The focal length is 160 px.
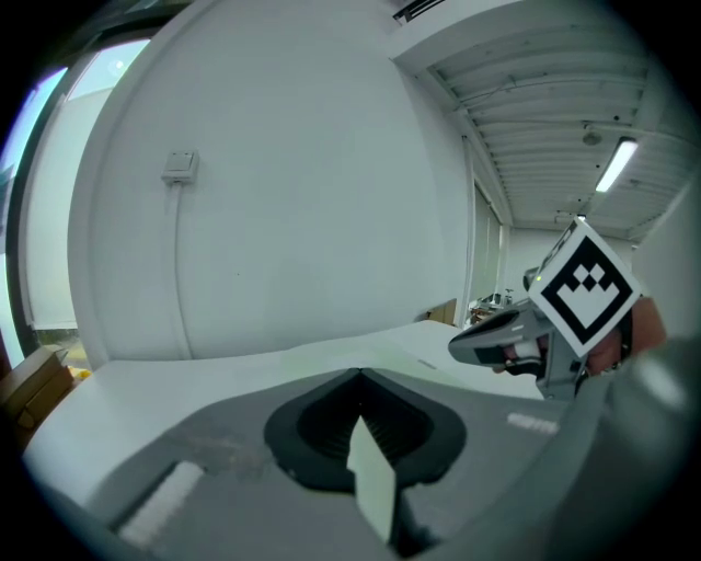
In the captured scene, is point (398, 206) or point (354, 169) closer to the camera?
point (354, 169)

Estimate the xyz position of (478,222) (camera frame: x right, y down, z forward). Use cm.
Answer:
(177.1, -90.4, 198.5)

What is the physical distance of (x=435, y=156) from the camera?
2.848ft

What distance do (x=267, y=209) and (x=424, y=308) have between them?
3.124 ft

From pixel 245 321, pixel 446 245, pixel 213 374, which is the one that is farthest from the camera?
pixel 446 245

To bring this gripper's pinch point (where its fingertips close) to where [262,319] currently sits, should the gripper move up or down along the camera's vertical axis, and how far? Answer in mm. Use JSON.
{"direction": "down", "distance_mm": 49}

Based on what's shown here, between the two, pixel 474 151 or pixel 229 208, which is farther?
pixel 474 151

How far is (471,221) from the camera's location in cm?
131.4

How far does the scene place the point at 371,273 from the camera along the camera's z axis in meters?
0.68

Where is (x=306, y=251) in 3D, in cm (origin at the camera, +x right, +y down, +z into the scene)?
(-15.7, -10.8, 50.7)

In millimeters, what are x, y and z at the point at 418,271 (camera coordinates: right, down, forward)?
(353, -79, 881)

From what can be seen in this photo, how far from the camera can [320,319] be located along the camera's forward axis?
1.856 feet

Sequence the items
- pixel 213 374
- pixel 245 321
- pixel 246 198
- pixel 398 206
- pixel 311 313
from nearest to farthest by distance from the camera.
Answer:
1. pixel 213 374
2. pixel 246 198
3. pixel 245 321
4. pixel 311 313
5. pixel 398 206

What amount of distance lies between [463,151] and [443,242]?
1.18m

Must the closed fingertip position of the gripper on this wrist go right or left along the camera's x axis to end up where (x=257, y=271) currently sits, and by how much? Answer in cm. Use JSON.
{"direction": "left", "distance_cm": 28.7}

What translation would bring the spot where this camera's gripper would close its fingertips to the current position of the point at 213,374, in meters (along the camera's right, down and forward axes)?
(-0.352, 0.162, 0.187)

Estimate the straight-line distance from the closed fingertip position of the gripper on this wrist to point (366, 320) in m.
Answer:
0.59

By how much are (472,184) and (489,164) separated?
2.745 feet

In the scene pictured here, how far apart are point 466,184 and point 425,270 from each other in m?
1.10

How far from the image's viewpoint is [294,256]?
0.49 m

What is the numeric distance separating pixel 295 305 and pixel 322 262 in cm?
16.7

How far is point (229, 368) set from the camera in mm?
334

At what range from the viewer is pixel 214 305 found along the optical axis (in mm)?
370

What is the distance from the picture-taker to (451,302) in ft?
3.98

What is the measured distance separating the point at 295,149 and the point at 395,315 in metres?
0.81

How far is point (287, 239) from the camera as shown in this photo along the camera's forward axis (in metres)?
0.47

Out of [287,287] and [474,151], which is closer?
[287,287]
